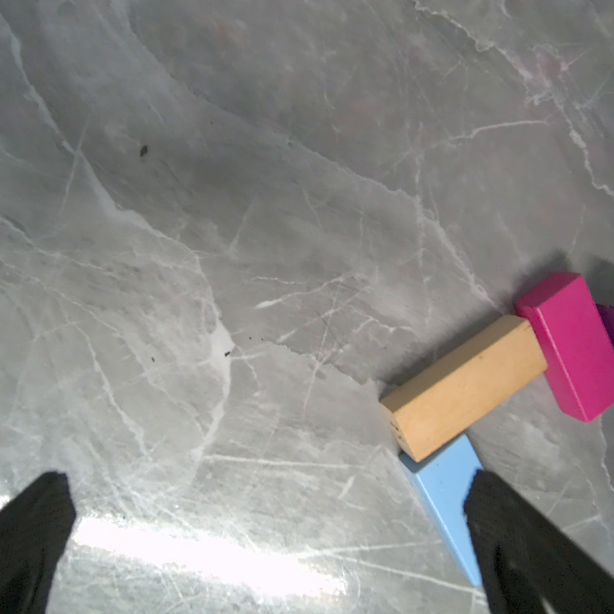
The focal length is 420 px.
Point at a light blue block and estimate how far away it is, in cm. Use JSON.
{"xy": [441, 475], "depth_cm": 17.9}
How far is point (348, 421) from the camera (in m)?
0.185
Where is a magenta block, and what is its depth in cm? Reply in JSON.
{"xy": [586, 377], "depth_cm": 19.4}
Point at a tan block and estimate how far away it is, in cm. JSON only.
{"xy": [495, 362], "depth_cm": 18.5}
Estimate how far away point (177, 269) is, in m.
0.169
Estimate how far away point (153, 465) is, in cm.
16.8
